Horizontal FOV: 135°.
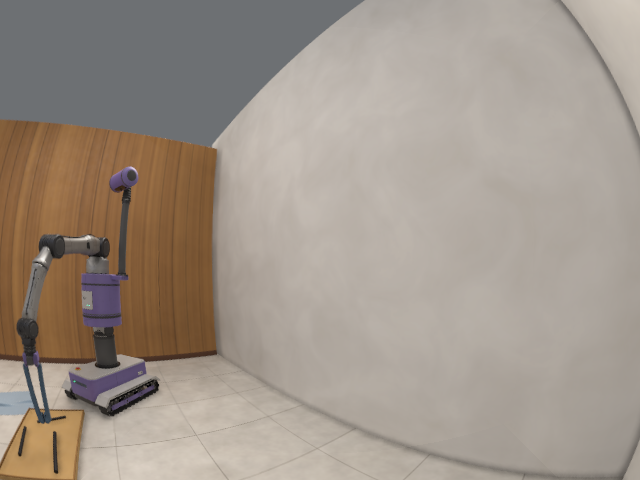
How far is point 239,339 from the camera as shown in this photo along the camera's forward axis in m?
2.267

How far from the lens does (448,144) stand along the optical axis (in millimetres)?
957

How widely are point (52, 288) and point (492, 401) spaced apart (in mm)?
3254

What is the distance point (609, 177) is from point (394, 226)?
89.4 centimetres

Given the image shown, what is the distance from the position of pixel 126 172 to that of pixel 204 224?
4.781 ft

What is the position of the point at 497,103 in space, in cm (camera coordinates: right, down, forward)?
(67.2, -51.7, 78.6)

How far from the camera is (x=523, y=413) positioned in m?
0.631

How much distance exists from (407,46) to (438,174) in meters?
0.728

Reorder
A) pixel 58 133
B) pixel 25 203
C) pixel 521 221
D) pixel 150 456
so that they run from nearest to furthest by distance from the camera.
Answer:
pixel 521 221 → pixel 150 456 → pixel 25 203 → pixel 58 133

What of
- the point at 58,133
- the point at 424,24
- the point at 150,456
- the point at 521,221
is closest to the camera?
the point at 521,221

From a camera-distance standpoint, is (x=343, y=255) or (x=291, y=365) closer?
(x=343, y=255)

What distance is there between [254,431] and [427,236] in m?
1.310

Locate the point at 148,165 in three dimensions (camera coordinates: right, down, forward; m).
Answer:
(-1.832, -0.796, 2.433)

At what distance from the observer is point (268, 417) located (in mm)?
1354

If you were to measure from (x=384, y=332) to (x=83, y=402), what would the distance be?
1.952 m

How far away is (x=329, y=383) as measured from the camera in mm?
1380

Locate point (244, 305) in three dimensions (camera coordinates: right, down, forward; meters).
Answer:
(-0.639, 0.555, 2.199)

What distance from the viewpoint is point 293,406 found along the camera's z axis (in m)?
1.513

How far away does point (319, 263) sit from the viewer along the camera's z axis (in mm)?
1504

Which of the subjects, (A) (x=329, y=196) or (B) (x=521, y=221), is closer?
(B) (x=521, y=221)

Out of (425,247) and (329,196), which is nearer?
(425,247)

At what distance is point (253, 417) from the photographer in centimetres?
134.3

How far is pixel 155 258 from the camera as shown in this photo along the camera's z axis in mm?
2406
